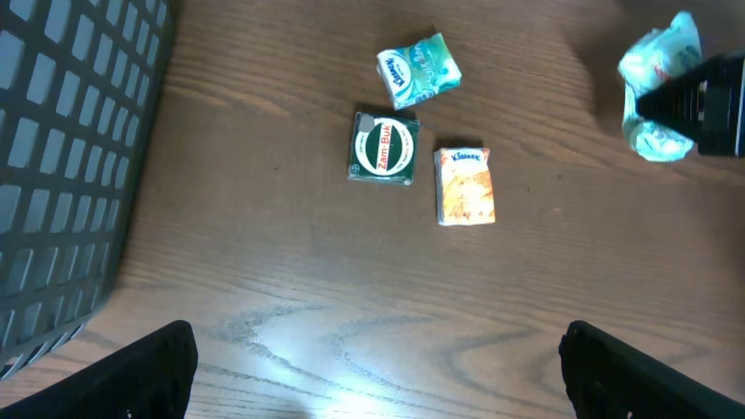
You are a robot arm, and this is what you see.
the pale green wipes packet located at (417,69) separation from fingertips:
0.31 m
